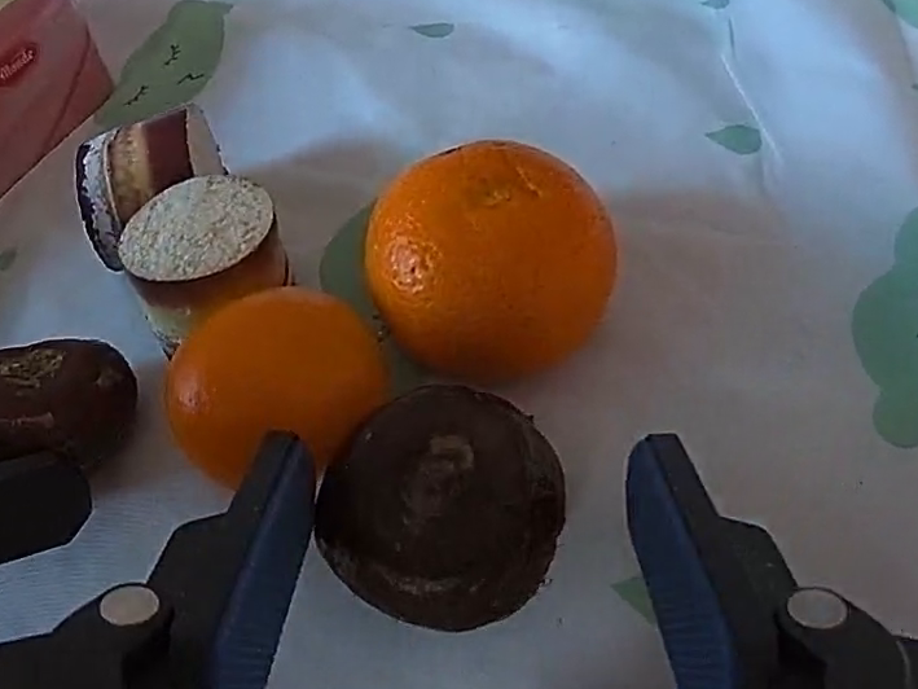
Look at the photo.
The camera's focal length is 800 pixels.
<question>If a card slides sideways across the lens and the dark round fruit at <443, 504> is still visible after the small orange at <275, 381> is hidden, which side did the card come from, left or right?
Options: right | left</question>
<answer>left</answer>
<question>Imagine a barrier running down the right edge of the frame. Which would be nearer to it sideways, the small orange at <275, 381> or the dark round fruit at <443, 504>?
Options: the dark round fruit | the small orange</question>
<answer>the dark round fruit</answer>
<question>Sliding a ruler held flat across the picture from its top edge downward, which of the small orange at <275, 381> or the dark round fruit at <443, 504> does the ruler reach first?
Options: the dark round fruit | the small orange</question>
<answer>the small orange</answer>
